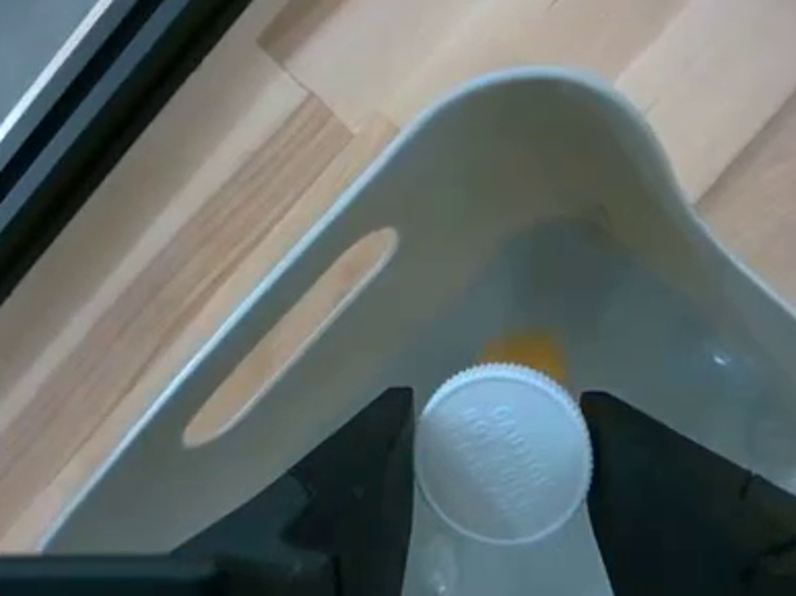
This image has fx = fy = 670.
Say the move that gets the fingers lined up with the white cap at pixel (x=508, y=465). Answer in millimeters.
The offset is 0 millimetres right and 2 millimetres down.
